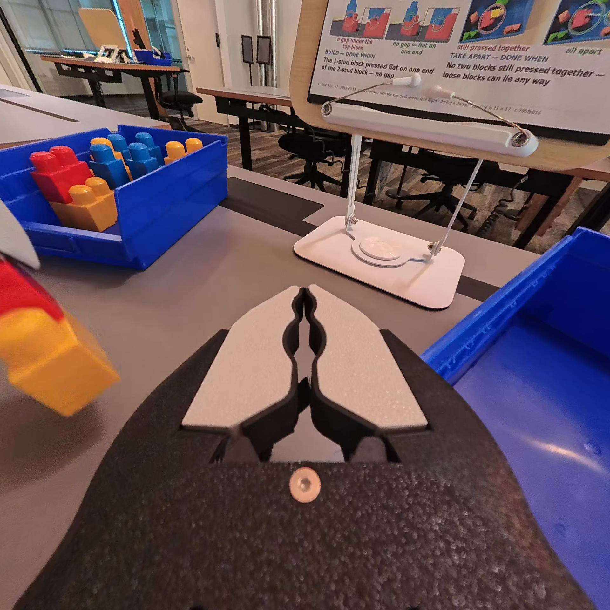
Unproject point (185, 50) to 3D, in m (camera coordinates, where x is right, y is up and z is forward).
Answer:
(-2.050, 4.382, 4.399)

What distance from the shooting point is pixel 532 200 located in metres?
2.02

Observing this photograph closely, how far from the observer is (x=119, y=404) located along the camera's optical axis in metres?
0.20

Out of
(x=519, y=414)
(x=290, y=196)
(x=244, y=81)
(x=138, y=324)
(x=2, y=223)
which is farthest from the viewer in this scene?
(x=244, y=81)

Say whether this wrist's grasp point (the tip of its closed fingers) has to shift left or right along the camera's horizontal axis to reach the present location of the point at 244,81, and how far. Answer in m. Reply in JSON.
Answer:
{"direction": "left", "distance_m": 1.038}

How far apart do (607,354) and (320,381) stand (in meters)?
0.36

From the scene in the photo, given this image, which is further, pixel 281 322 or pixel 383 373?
pixel 281 322

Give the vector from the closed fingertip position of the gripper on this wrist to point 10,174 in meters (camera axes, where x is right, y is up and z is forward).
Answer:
(-0.377, 0.159, 0.183)

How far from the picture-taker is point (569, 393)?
0.23 m

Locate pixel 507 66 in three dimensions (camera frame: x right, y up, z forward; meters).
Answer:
(0.171, 0.202, 0.216)

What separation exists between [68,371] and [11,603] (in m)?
0.11

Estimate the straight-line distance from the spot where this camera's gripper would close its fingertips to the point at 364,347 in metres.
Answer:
0.06

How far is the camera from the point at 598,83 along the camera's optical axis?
7.60 inches

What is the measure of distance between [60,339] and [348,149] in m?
2.04

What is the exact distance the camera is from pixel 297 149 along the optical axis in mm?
2116

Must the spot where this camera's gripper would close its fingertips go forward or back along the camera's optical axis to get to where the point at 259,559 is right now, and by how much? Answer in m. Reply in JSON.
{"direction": "back", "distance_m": 0.103}

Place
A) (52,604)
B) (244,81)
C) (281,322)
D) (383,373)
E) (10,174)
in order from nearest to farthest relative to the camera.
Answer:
(52,604)
(383,373)
(281,322)
(10,174)
(244,81)

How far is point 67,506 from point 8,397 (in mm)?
110

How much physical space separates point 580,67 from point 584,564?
338mm

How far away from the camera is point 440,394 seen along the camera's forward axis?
0.07 metres

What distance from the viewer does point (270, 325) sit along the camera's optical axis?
97 mm

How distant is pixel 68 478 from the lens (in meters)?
0.16

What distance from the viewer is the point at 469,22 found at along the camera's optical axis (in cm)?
22.2

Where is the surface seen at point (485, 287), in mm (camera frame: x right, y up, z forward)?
(242, 24, 342)

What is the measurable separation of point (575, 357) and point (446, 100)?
0.935ft

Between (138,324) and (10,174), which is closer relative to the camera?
(138,324)
